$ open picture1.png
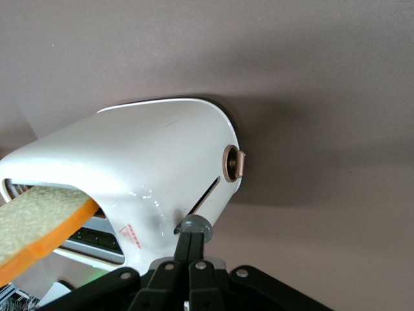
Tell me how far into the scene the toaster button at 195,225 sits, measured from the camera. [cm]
17.2
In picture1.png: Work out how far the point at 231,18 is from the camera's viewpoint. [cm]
23.8
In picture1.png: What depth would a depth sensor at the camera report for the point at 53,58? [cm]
36.5
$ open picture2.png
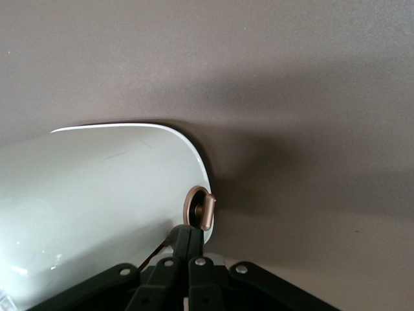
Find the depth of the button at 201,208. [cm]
19.8
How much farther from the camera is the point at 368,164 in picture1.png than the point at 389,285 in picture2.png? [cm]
4.8
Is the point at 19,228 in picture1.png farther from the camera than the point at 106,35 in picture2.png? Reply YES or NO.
NO.
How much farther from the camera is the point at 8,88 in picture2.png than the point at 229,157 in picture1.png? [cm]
6.8
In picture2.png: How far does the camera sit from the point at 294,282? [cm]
23.6
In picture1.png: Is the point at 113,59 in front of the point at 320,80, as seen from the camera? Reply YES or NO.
NO.
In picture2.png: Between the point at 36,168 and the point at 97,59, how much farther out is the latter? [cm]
10.5
